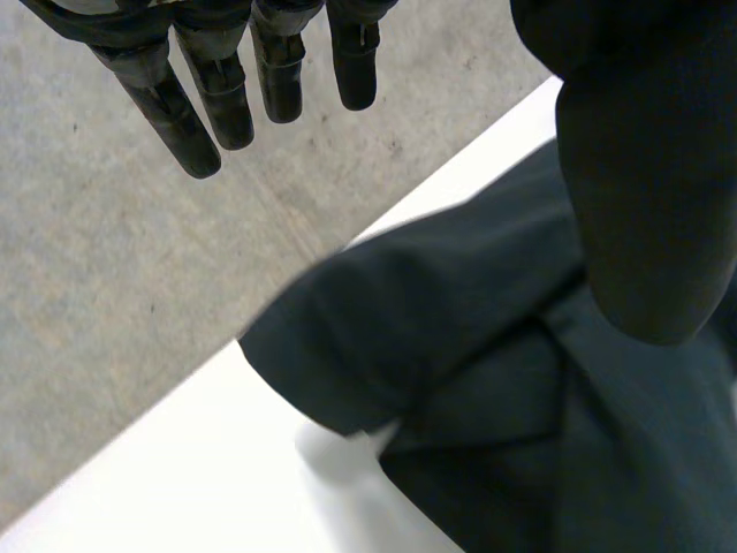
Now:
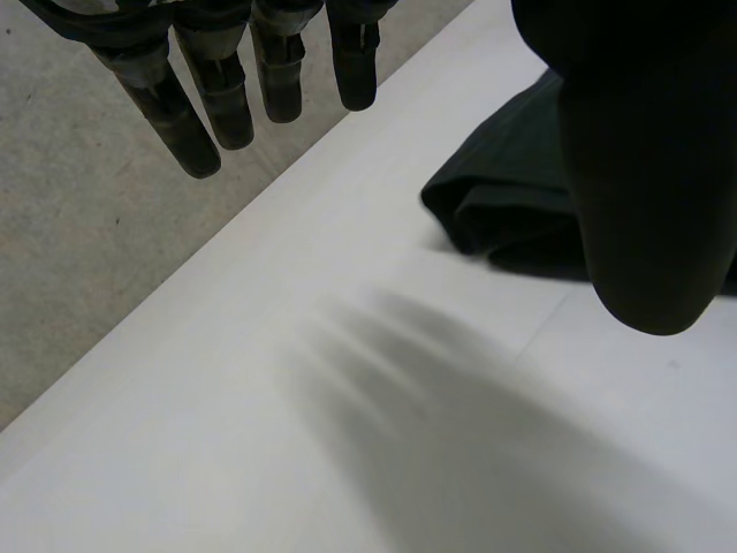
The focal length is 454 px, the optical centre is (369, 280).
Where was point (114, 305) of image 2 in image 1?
[139, 397]
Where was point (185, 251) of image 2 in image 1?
[218, 341]
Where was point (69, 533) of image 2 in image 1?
out of view
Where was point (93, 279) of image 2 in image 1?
[121, 368]
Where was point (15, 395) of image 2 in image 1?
[21, 493]
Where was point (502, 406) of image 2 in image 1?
out of view
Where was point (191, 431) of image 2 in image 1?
out of view
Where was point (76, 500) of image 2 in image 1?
out of view
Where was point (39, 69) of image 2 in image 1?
[97, 161]
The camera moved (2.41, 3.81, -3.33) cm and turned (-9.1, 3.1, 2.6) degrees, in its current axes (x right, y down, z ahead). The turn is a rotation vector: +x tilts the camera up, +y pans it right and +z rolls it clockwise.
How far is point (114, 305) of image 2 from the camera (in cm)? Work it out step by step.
Same point in image 1: (139, 397)
Lens distortion: small
Without the rotation = (139, 397) rotated by (9.1, -3.1, -2.6) degrees = (119, 336)
Parallax in y = 336 - 305 = 31 px
Pixels from centre = 336 - 280 = 56 px
Depth = (focal length * move down - pixels from centre * move ahead) / parallax = (454 * 3.81 - 56 * (-3.33)) / 31 = (1729.74 - (-186.48)) / 31 = 1916.22 / 31 = 61.8 cm
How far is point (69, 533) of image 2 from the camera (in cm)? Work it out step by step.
Same point in image 1: out of view, so can't triangulate
Depth by eye ≈ 38.2 cm
